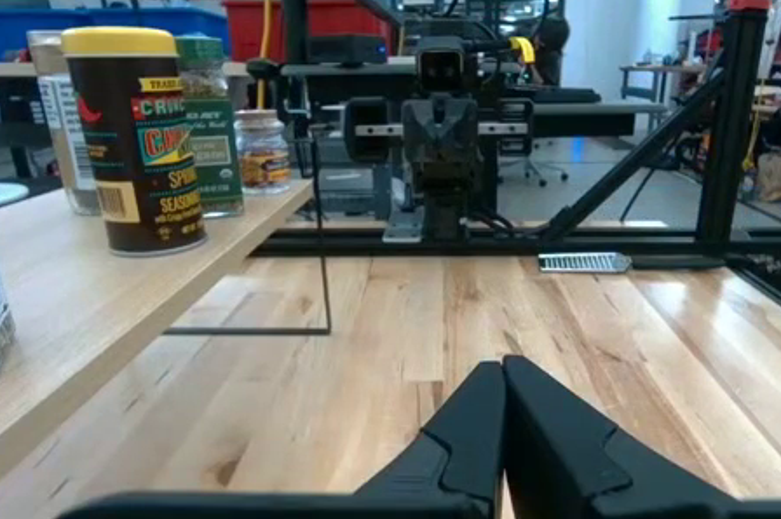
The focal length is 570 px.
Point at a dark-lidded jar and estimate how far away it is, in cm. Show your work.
Position in the image: (210, 112)
Endpoints: (199, 38), (222, 214)
Span in pixels = sqrt((222 - 199)^2 + (214 - 38)^2) = 177 px
Physical span ≈ 10.9 cm
Distance from the camera = focal length * physical span / span in pixels = 570 * 10.9 / 177 = 35.1 cm
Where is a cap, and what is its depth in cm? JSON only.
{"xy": [86, 42], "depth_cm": 26.2}
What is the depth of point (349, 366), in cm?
46.3
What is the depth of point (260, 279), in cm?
64.7
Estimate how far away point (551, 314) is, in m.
0.571
